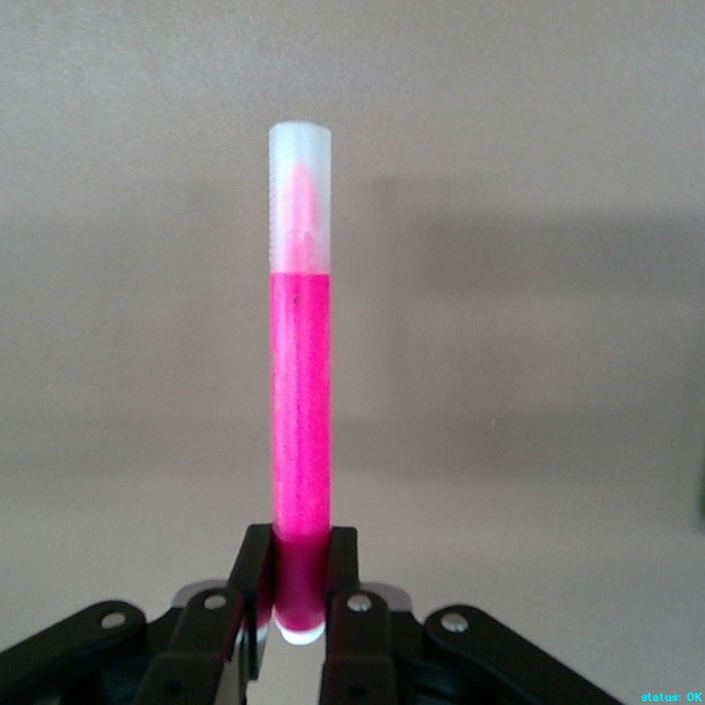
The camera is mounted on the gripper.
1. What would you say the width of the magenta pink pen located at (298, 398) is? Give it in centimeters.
1.5
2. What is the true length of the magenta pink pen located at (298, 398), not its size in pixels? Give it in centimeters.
13.0
